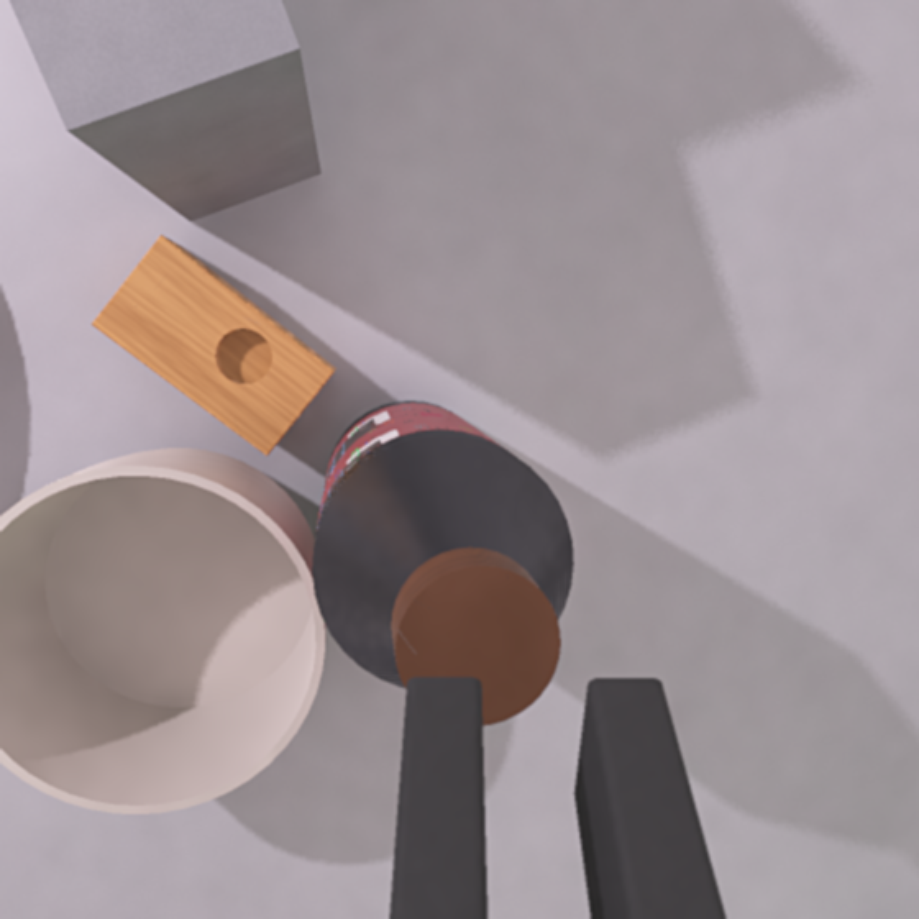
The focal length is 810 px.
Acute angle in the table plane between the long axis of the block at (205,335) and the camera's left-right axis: 39°
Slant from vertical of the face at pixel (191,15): 90°
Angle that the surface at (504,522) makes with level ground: 61°
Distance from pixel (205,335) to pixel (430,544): 13.8 centimeters
